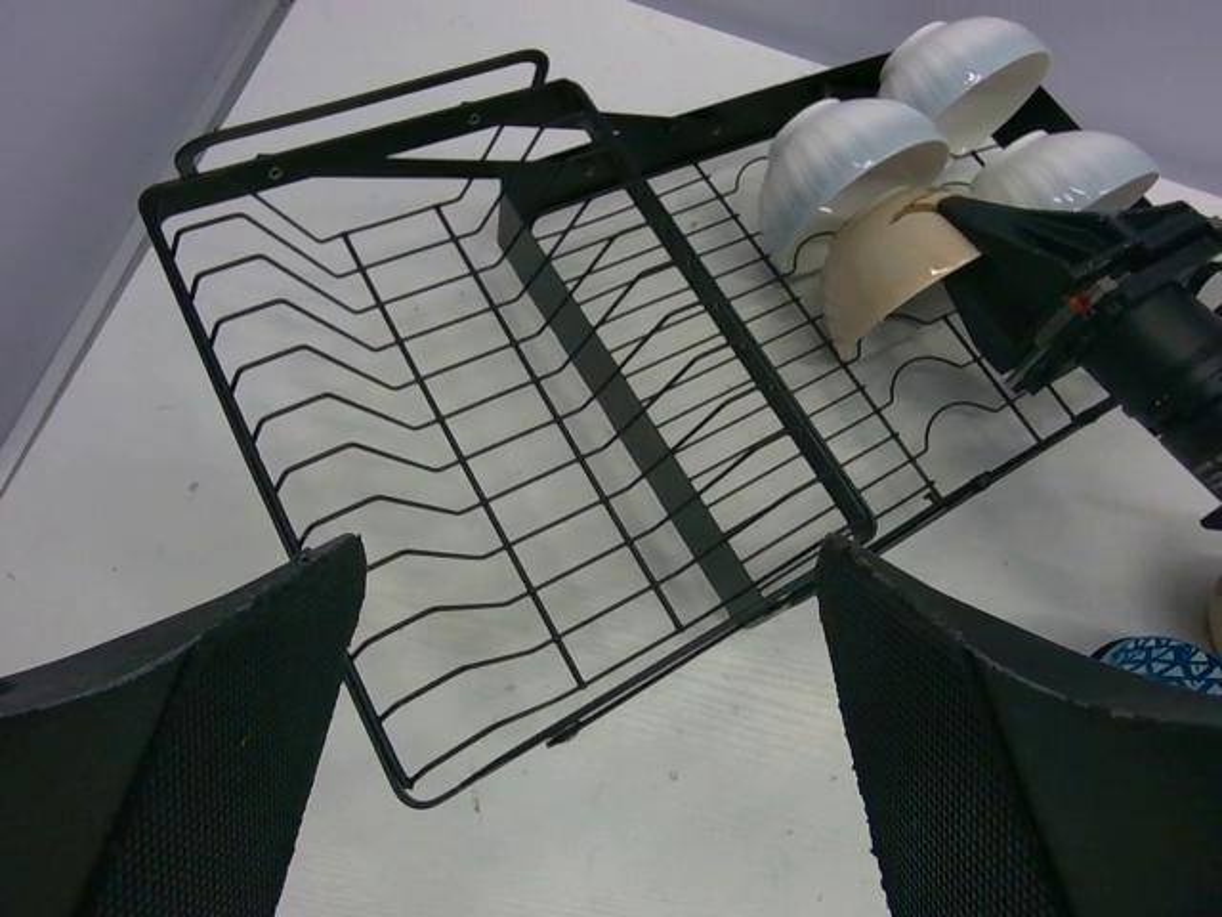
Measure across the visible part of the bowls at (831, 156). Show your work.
Real span ≈ 6.9 cm
Edge pixels: (803, 110), (864, 209)
Span in pixels = √((864 - 803)² + (209 - 110)²) = 116 px
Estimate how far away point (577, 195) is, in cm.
46.4
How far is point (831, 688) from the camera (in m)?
0.404
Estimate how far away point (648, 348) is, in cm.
46.1
